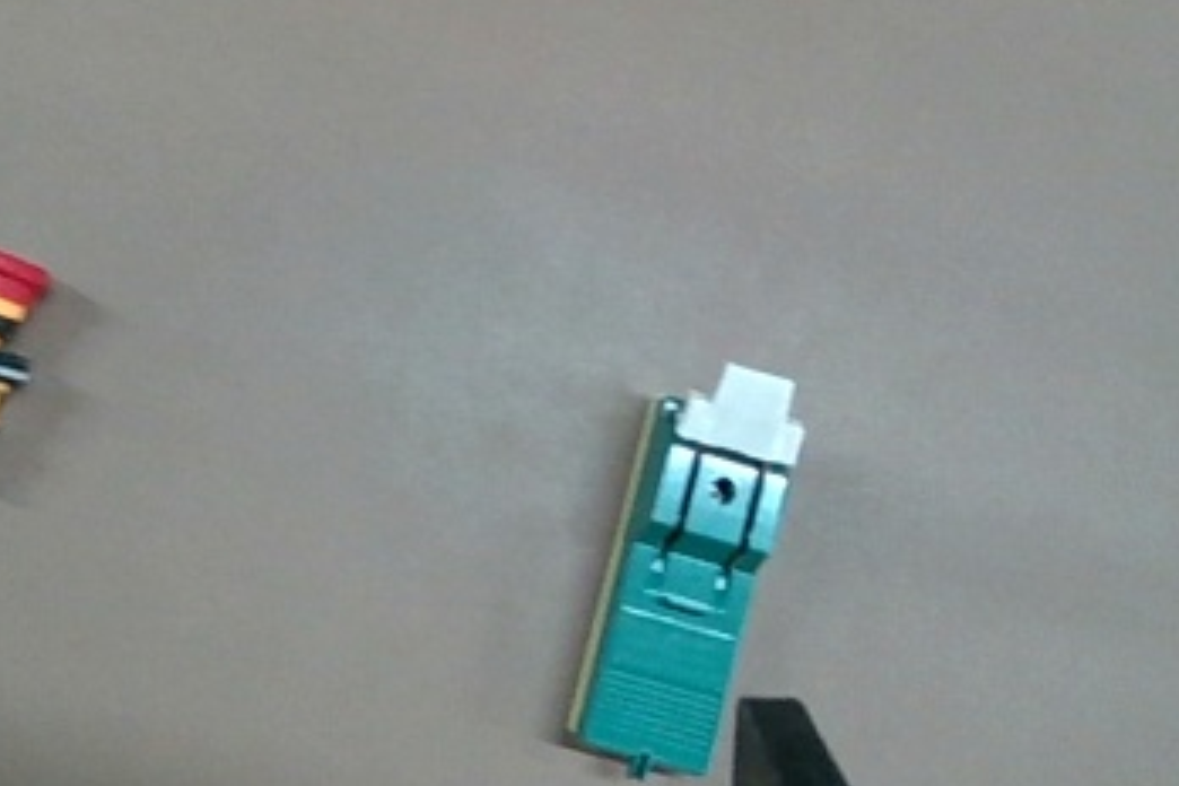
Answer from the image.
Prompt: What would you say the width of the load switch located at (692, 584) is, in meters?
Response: Roughly 0.048 meters

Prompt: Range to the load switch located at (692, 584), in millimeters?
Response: Roughly 433 millimeters

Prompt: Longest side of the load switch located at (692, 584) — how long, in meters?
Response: Roughly 0.138 meters

